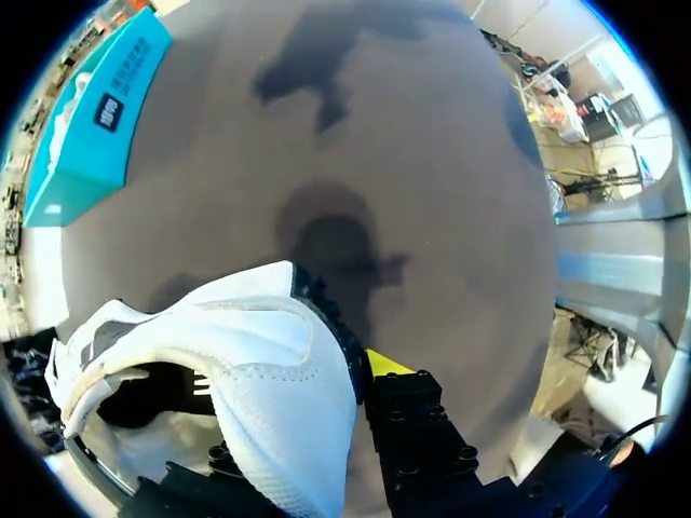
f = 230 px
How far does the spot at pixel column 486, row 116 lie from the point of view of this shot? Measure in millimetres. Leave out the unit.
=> 223
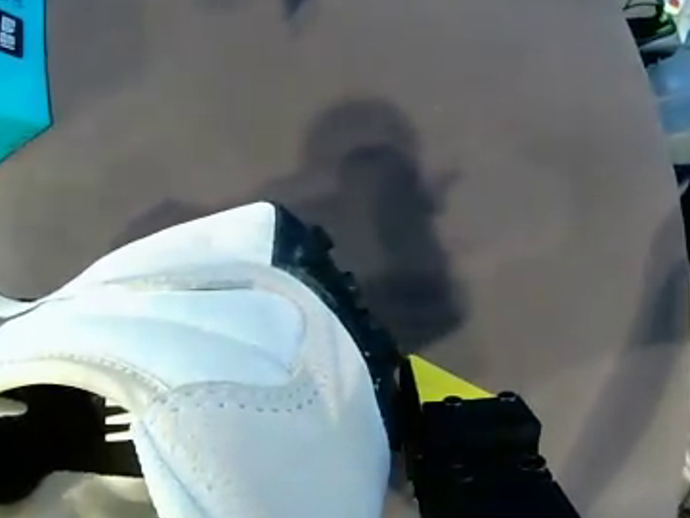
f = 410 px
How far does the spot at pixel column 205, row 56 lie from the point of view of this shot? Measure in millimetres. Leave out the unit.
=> 336
